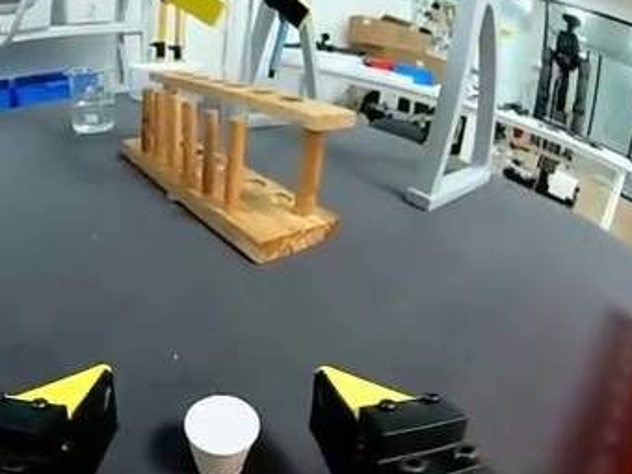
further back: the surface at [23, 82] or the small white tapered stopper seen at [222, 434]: the surface at [23, 82]
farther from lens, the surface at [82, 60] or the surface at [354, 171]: the surface at [82, 60]
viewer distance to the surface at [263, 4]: 453 millimeters
